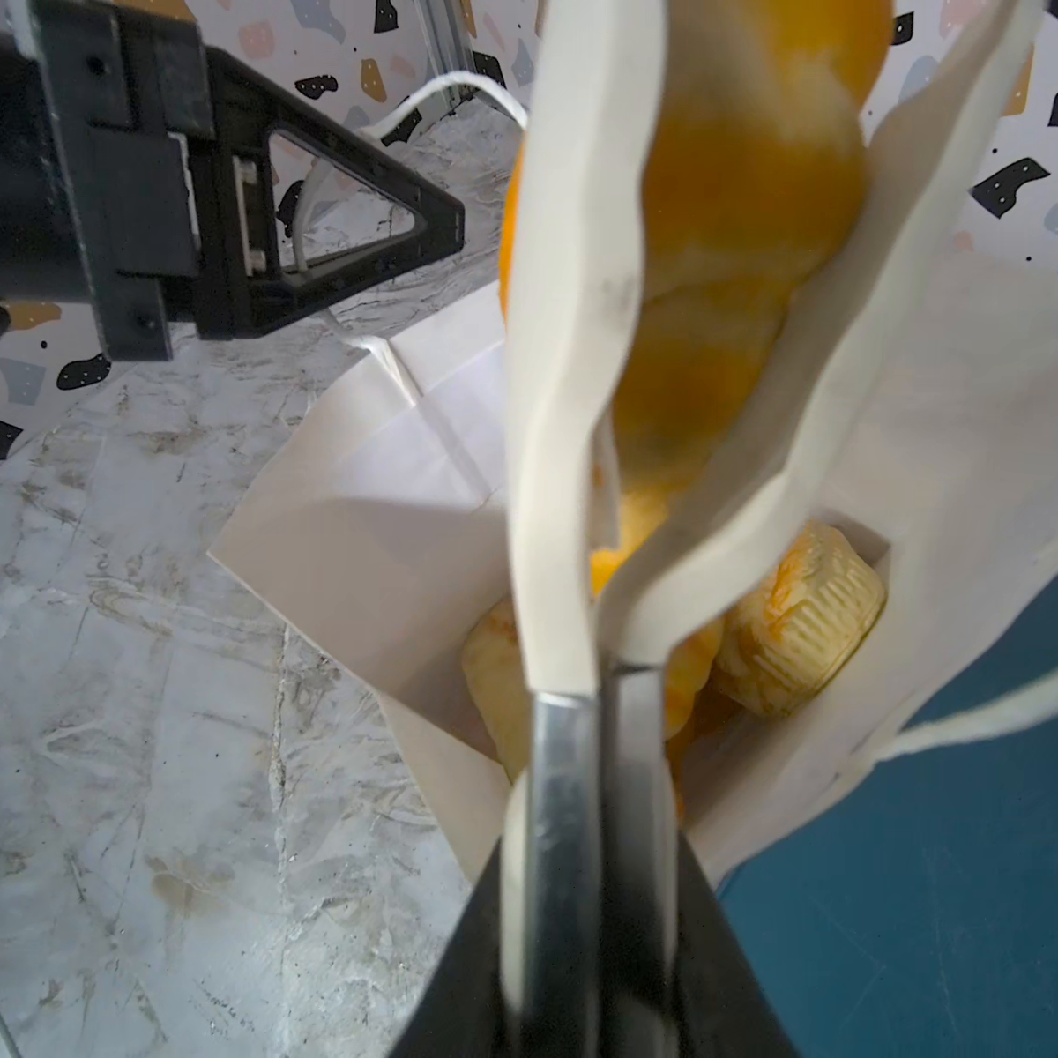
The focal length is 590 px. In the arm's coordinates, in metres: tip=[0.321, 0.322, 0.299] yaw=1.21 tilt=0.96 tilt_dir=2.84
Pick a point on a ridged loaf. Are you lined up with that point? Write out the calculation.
Ridged loaf: pixel (801, 622)
Spot straight below the gripper: (625, 860)
Offset right in the picture ≈ 0.067 m
Offset up in the picture ≈ 0.068 m
Picture right, in the arm's axes = (cos(yaw), sin(yaw)) = (cos(1.21), sin(1.21)) = (0.353, 0.936)
Picture up, in the arm's axes = (-sin(yaw), cos(yaw)) = (-0.936, 0.353)
Move = offset right · picture right + offset up · picture up = 0.067 · (0.353, 0.936) + 0.068 · (-0.936, 0.353) = (-0.040, 0.087) m
Target = tip + move = (0.321, 0.322) + (-0.040, 0.087) = (0.281, 0.409) m
Distance to move = √((-0.040)² + 0.087²) = 0.096 m
Lined up (within 0.02 m)? 0.096 ≥ 0.02, so no
